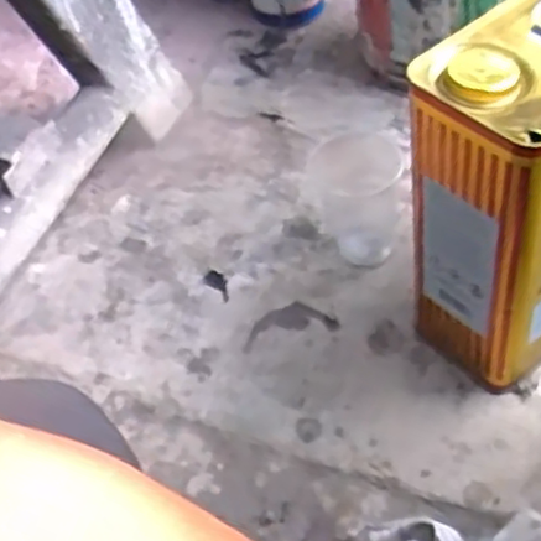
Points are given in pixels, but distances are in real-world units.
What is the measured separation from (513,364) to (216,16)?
1.977 ft

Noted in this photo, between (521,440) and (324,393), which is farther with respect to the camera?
(324,393)

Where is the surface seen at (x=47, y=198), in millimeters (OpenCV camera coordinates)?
(-187, -60, 734)

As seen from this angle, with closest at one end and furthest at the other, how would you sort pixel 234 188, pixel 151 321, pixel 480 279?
pixel 480 279
pixel 151 321
pixel 234 188

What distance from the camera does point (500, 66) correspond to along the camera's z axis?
0.476 m

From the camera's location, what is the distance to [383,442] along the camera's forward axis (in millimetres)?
602

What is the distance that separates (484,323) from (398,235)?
18.9cm

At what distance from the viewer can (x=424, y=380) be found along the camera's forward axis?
24.82 inches

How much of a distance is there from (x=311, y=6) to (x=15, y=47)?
0.358 metres

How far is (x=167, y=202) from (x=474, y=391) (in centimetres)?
35.3

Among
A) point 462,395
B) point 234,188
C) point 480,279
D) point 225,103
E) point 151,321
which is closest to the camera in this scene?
point 480,279

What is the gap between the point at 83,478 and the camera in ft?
1.039

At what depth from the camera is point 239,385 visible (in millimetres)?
657

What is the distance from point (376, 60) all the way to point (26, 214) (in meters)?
0.376

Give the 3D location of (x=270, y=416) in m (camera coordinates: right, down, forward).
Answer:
(0.001, 0.115, 0.636)

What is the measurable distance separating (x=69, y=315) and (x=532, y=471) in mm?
418

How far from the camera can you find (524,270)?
0.507 metres

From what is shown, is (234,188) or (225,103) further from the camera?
(225,103)

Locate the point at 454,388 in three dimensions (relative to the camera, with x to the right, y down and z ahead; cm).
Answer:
(14.4, 9.2, 62.0)

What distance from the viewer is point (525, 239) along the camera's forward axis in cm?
48.9

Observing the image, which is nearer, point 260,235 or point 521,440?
point 521,440

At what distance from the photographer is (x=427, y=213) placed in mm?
540

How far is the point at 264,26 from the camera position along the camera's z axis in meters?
0.961
